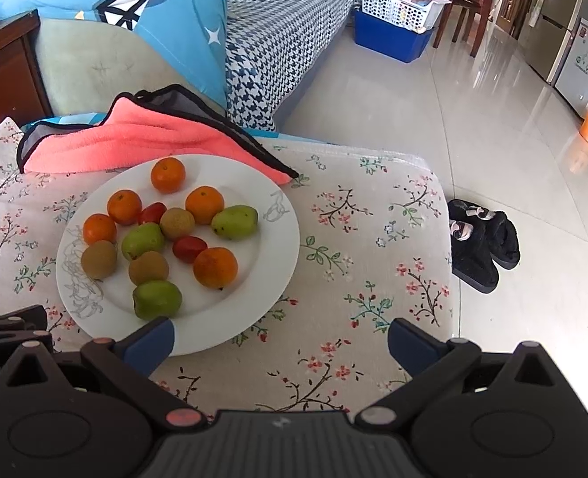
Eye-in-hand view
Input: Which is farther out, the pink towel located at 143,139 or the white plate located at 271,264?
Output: the pink towel
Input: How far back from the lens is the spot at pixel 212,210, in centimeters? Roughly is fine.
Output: 26cm
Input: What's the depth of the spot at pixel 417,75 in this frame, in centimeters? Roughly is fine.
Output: 138cm
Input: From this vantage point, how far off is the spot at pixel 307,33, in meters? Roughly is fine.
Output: 0.77m
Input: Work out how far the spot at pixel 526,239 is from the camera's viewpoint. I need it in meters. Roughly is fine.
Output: 0.79m
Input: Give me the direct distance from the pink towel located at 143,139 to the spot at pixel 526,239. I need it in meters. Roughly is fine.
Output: 0.97m
